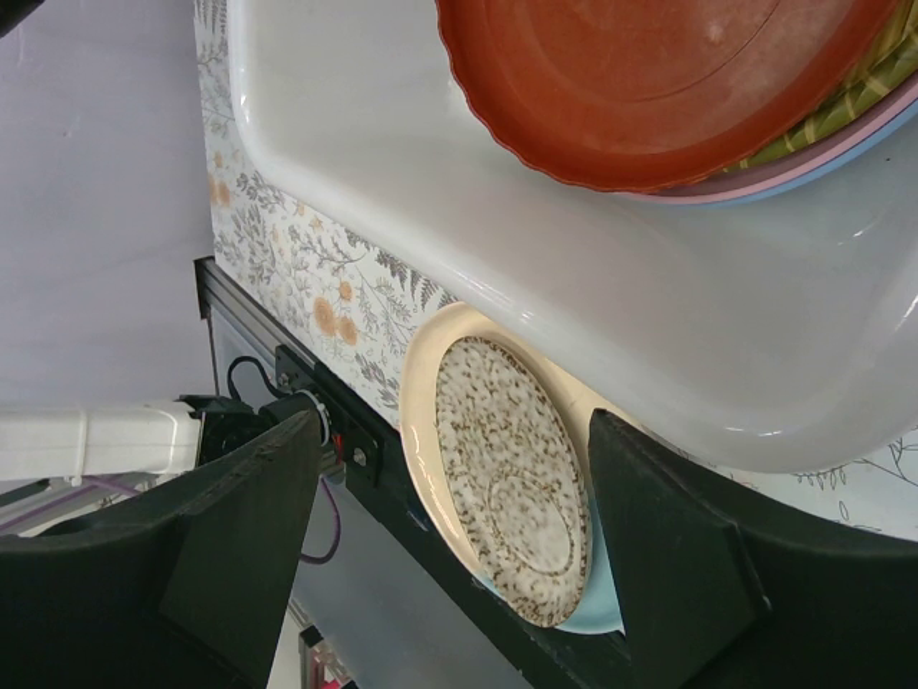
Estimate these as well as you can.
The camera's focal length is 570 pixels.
Lining my fingers up with the pale plate at 597,616 takes a sideways move of 7.9 cm to the right.
For the fingertips to be even with the pale plate at 597,616, the arm must advance 0.8 cm.
The side-to-side move that centers the gripper on the red-brown plate at 610,94 is 6.3 cm to the right.
